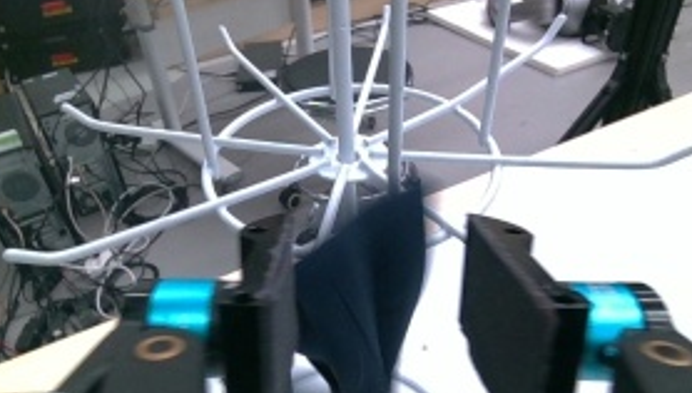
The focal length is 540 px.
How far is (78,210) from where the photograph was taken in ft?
5.058

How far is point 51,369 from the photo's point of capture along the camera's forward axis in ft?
1.285

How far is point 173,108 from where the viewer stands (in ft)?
5.880

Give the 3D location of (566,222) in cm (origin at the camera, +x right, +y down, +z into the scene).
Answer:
(18.9, 2.3, 47.1)

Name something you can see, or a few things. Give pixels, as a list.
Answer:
- dark sock (362, 346)

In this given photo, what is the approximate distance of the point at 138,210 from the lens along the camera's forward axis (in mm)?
1627

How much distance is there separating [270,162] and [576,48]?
1.494m

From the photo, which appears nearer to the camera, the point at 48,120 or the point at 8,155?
the point at 8,155

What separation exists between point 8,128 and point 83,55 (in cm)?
130.8

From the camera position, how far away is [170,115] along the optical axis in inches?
71.28

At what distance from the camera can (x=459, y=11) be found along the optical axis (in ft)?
9.633

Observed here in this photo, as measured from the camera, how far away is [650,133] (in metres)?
0.589

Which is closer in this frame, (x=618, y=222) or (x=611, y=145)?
(x=618, y=222)

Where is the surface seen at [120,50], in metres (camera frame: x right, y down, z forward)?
(-1.064, -0.684, 2.559)

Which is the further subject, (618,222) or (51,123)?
(51,123)

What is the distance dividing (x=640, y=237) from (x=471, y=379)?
0.209 metres

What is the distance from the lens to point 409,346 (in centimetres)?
37.0

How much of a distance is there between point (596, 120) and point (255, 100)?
4.152 ft
